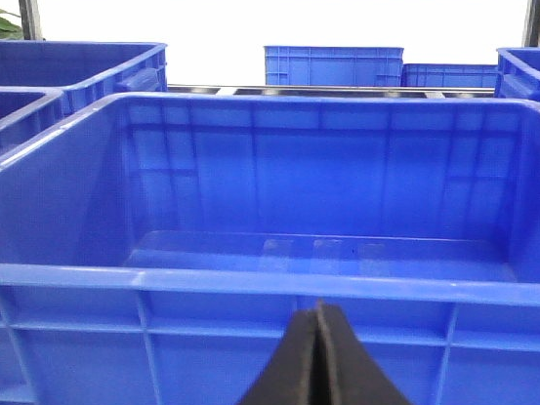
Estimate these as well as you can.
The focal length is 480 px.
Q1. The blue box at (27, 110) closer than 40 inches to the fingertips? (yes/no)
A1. yes

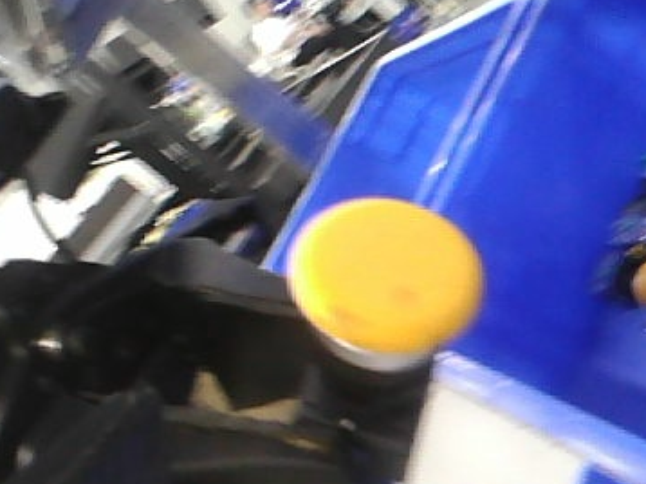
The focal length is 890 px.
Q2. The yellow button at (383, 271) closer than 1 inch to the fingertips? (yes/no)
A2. no

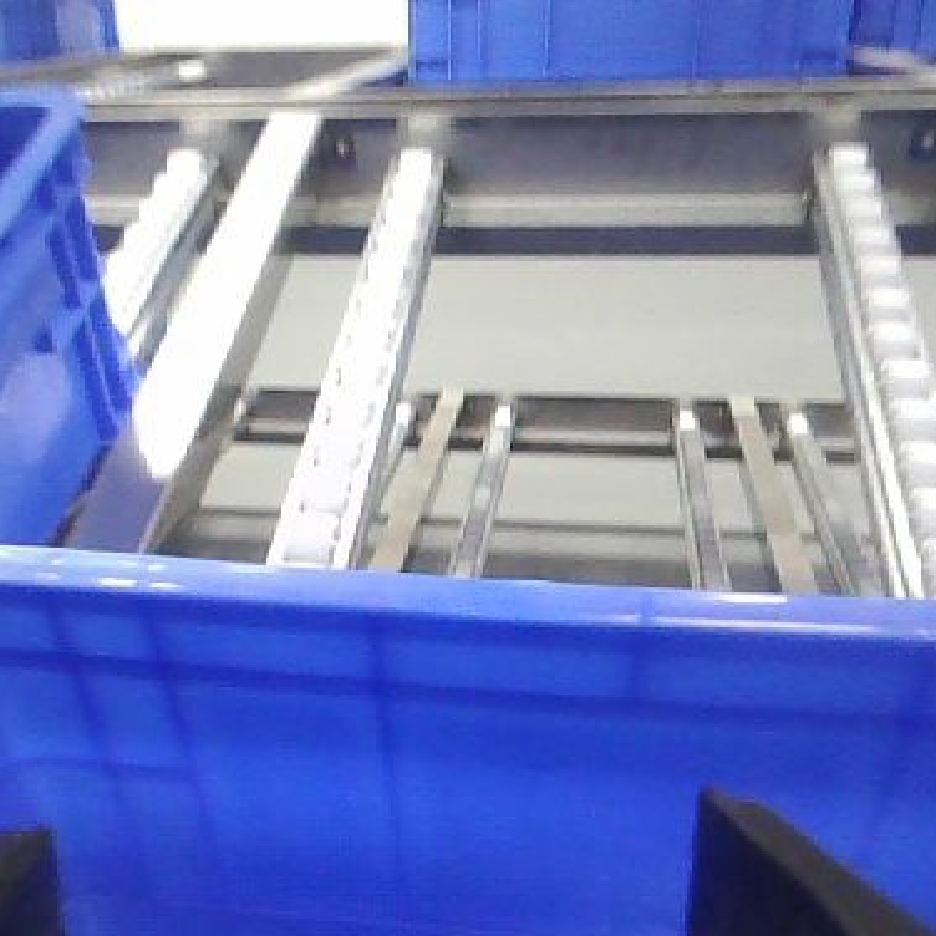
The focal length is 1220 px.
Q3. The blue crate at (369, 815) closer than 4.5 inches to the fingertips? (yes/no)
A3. no

